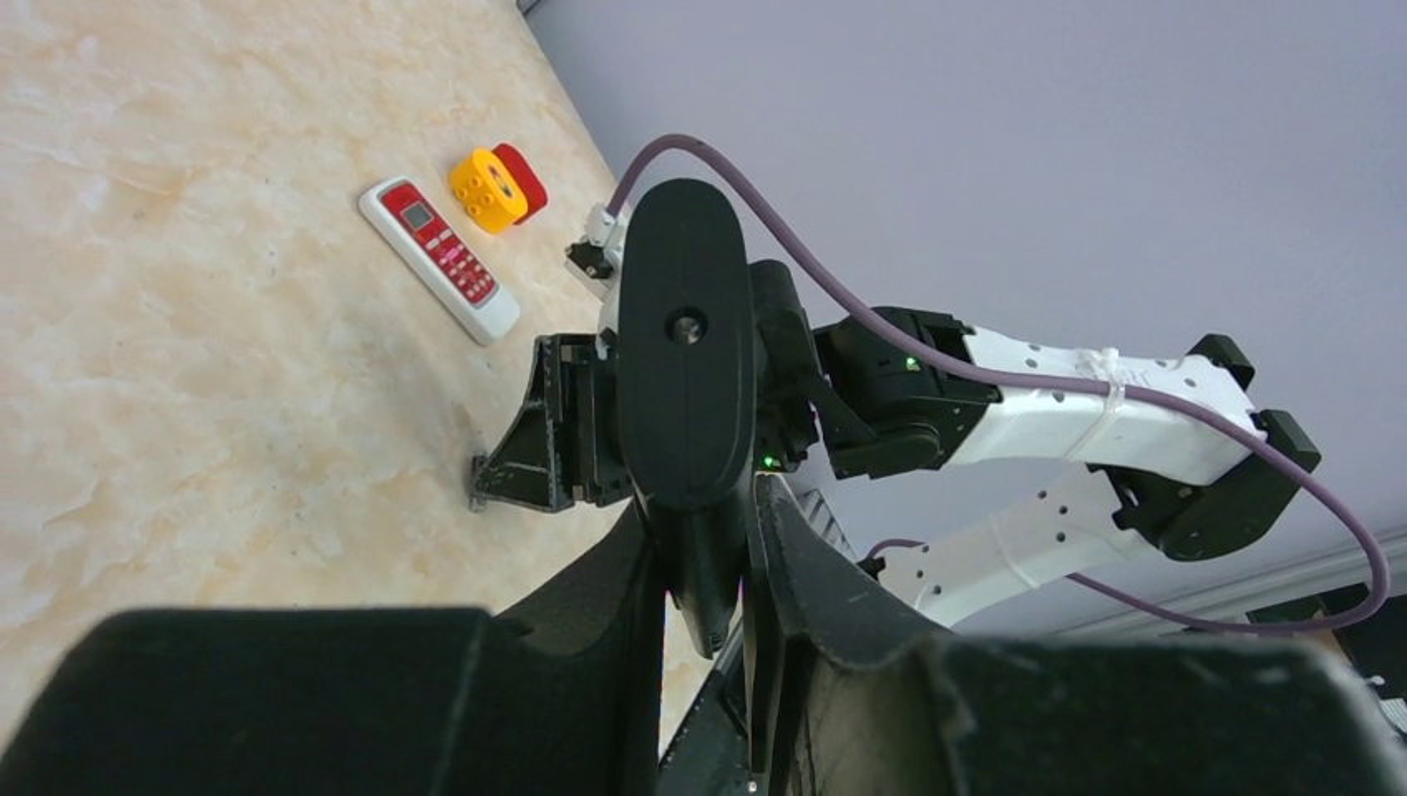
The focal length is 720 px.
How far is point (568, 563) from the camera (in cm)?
51.2
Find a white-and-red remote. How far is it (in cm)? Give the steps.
Position in the image: (397, 211)
Edges: (376, 185), (505, 332)
Size in pixels = sqrt((505 - 376)^2 + (332 - 185)^2) = 196 px
Actual size ≈ 13.3 cm
Depth = focal length * actual size / size in pixels = 720 * 13.3 / 196 = 48.9 cm
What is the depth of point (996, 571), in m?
0.526
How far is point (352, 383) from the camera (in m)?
0.425
